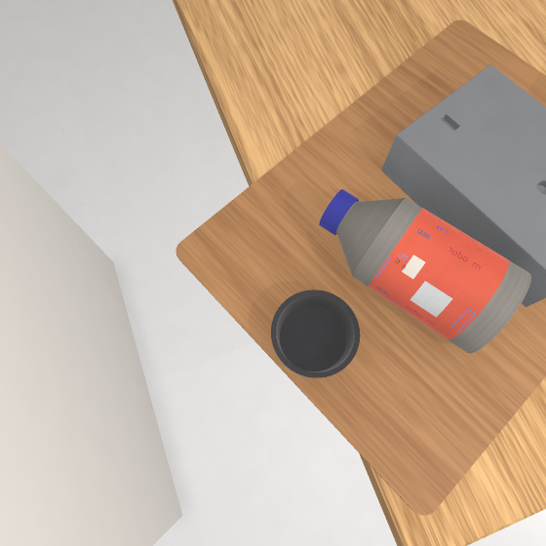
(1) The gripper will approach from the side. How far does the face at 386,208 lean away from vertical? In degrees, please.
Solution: Approximately 50 degrees
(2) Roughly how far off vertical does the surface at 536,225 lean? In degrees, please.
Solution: Approximately 90 degrees
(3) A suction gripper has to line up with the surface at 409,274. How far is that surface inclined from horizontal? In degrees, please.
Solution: Approximately 43 degrees
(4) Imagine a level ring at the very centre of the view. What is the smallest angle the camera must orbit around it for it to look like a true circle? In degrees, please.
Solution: Approximately 20 degrees
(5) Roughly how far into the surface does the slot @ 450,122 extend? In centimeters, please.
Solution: Approximately 0.5 cm
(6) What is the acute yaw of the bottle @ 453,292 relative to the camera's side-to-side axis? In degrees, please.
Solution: Approximately 36 degrees
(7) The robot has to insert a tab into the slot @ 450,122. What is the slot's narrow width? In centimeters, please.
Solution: Approximately 0.6 cm
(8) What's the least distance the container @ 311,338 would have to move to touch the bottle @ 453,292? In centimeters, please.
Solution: Approximately 1.8 cm
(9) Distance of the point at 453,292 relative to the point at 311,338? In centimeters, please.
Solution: Approximately 9.8 cm
